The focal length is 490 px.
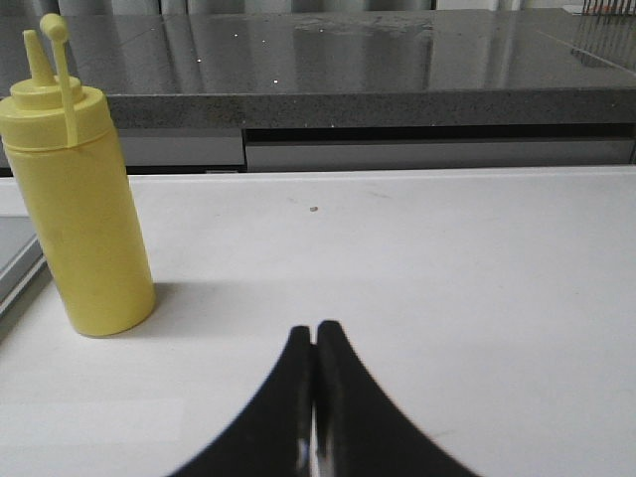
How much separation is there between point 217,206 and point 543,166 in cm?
38.7

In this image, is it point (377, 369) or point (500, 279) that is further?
point (500, 279)

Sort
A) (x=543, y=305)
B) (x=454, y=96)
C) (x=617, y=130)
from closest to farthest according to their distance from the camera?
(x=543, y=305), (x=454, y=96), (x=617, y=130)

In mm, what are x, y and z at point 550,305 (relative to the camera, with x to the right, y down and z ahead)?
(177, 59, 371)

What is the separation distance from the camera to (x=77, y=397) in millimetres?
307

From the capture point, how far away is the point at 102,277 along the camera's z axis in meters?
0.327

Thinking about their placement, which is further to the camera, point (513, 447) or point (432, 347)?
point (432, 347)

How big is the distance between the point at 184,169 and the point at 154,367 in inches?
12.56

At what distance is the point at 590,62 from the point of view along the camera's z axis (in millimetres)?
624

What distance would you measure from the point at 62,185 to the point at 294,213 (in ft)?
0.818

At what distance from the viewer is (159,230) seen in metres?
0.479

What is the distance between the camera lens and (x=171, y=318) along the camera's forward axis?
36.7 cm

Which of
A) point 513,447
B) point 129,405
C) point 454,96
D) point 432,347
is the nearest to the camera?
point 513,447

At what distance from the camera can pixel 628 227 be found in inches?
18.24

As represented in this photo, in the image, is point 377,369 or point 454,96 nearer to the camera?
point 377,369

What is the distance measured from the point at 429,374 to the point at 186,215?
0.976 ft

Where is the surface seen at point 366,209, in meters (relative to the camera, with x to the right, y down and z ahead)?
(0.053, -0.018, 0.505)

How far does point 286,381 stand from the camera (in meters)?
0.086

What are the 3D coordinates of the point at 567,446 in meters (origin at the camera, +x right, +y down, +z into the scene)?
(0.139, 0.121, 0.271)

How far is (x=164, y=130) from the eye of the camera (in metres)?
0.564

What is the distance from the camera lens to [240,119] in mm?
546

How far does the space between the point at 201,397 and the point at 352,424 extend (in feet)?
0.845

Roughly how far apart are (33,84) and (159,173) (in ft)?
1.027
